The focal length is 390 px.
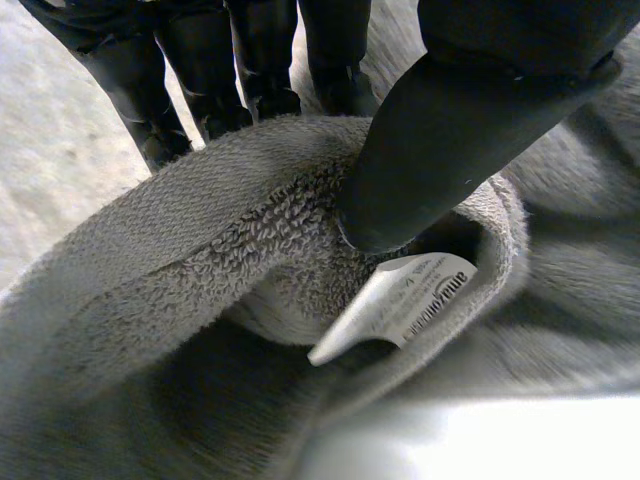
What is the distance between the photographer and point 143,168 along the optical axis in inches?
24.91

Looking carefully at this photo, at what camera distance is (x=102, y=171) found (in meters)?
0.596

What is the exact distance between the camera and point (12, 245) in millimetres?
533

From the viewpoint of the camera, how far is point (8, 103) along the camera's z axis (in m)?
0.516

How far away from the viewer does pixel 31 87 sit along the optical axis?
52.9cm

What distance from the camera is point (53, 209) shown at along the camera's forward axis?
0.560 m

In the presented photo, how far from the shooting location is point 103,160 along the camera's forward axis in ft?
1.953

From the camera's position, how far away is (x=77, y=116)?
0.567 metres

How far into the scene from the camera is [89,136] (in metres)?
0.579
